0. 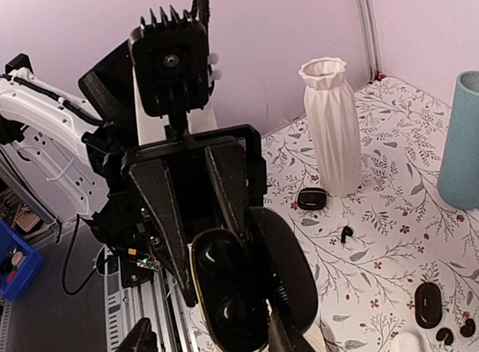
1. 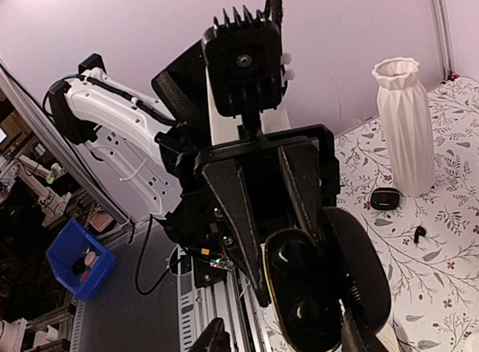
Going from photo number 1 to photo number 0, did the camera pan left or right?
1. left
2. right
2. right
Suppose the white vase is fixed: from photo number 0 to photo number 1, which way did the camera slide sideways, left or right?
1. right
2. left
2. left
